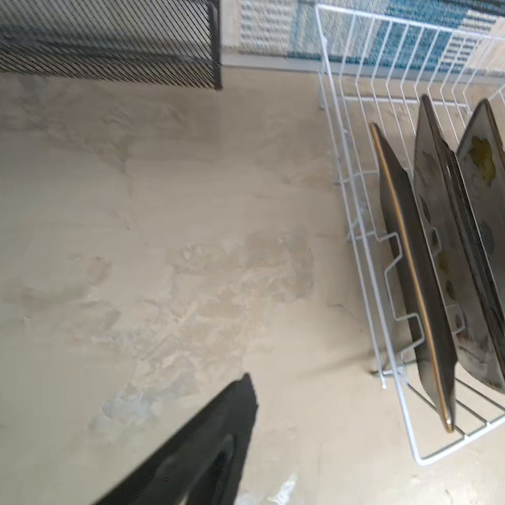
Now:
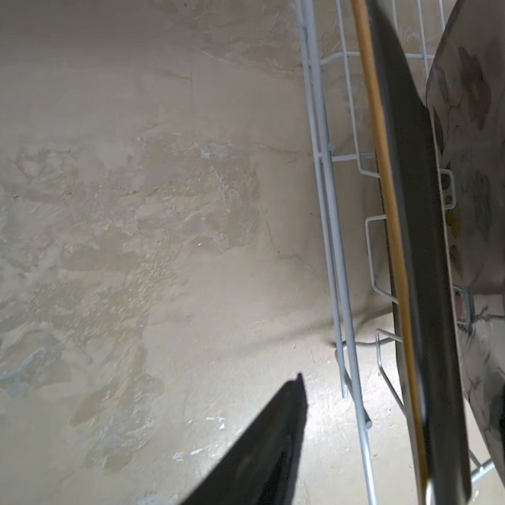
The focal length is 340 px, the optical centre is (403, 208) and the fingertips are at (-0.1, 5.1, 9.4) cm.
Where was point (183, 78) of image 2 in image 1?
[267, 197]
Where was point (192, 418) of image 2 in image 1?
[272, 430]
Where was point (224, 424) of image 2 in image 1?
[295, 436]
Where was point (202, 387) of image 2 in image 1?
[279, 405]
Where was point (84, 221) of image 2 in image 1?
[212, 285]
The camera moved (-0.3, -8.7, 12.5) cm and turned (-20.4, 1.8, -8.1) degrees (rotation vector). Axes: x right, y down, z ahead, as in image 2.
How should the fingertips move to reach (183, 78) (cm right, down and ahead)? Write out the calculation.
In image 1: (267, 197)
Lens distortion: small
Corrected for the turn = (267, 197) rotated by (20.4, -1.8, 8.1) degrees = (254, 45)
Disparity in x = 254 - 183 = 71 px
Pixels from centre = 254 - 403 = -149 px
Depth = (focal length · move right - pixels from centre · move ahead) / disparity = (340 · (-0.3) - (-149) · 12.5) / 71 = (-102 - (-1862.5)) / 71 = 1760.5 / 71 = 24.8 cm
Right of the camera ≈ -16.1 cm
Down from the camera ≈ -8.9 cm
From the fingertips = (right, down, depth) - fingertips = (-16.1, -8.9, 24.8) - (-0.1, 5.1, 9.4) = (-16.0, -14.0, 15.4) cm
Between the fingers? no
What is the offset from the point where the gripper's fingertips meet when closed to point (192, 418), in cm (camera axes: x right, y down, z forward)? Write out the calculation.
In image 1: (272, 430)
Lens distortion: small
Corrected for the turn = (272, 430) rotated by (20.4, -1.8, 8.1) degrees = (260, 269)
Disparity in y = 269 - 418 = -149 px
Pixels from centre = 269 - 208 = 61 px
Depth = (focal length · move down - pixels from centre · move ahead) / disparity = (340 · (-8.7) - 61 · 12.5) / (-149) = (-2958 - 762.5) / (-149) = -3720.5 / (-149) = 25.0 cm
Right of the camera ≈ -15.5 cm
Down from the camera ≈ 14.6 cm
From the fingertips = (right, down, depth) - fingertips = (-15.5, 14.6, 25.0) - (-0.1, 5.1, 9.4) = (-15.4, 9.5, 15.6) cm
Between the fingers? no
